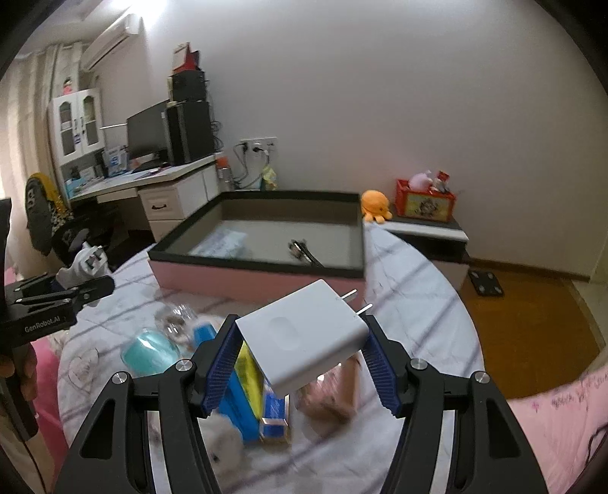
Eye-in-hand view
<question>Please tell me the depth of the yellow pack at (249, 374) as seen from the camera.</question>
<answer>about 18 cm</answer>
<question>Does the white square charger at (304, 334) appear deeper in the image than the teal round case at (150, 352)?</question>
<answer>no</answer>
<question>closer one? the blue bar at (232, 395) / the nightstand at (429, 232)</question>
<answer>the blue bar</answer>
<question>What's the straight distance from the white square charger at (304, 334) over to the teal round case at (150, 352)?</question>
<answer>about 17 cm</answer>
